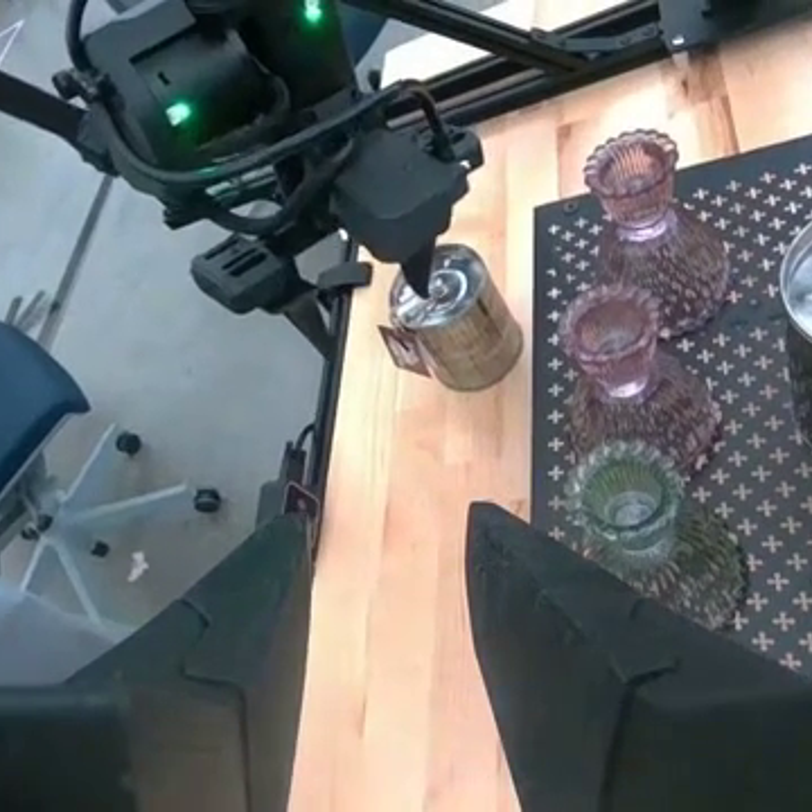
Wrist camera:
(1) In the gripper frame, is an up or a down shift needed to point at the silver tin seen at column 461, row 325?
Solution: Down.
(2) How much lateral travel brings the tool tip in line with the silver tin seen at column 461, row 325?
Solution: Right 8.7 cm.
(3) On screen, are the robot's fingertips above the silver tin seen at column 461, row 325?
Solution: No.
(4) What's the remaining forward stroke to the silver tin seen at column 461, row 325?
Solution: 41.0 cm.
